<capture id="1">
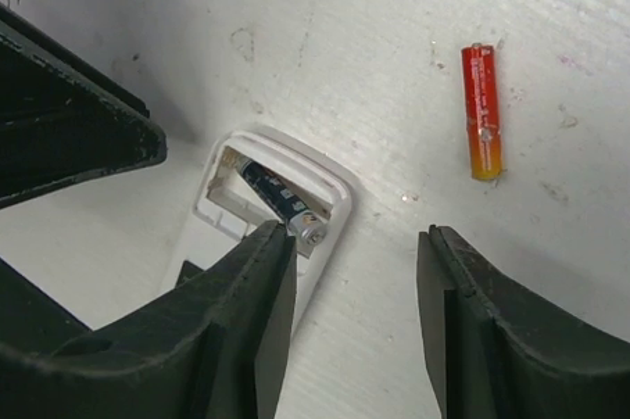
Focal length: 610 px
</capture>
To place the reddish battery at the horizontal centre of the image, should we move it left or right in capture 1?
left
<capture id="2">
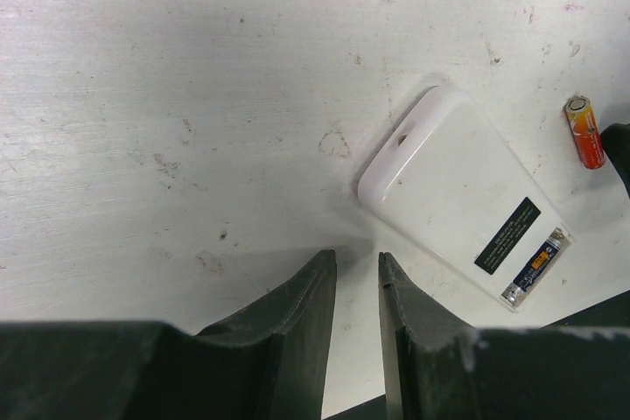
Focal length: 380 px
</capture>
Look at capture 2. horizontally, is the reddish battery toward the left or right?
right
